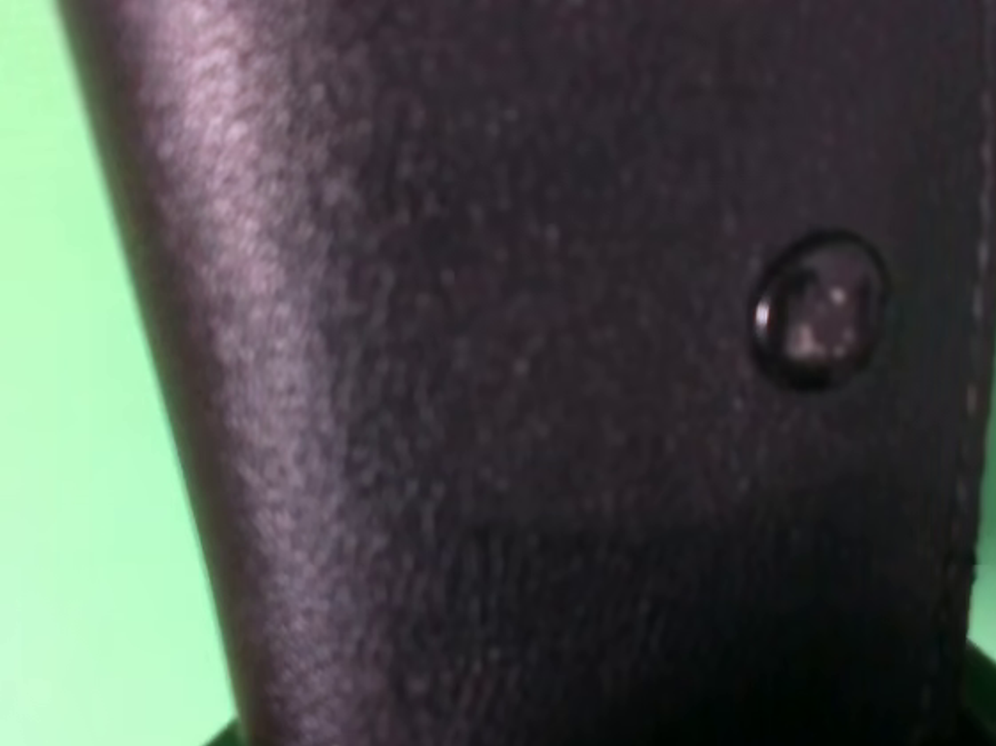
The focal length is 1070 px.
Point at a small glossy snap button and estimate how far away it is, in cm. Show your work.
Location: (822, 293)
Edge pixels: (821, 235), (821, 388)
Size in the image = 388 - 235 = 153 px
Real size ≈ 1.0 cm
Depth = focal length * real size / size in the image = 1070 * 1.0 / 153 = 7.0 cm
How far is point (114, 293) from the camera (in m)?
0.186
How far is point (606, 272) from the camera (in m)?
0.068
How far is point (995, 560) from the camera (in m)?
0.193
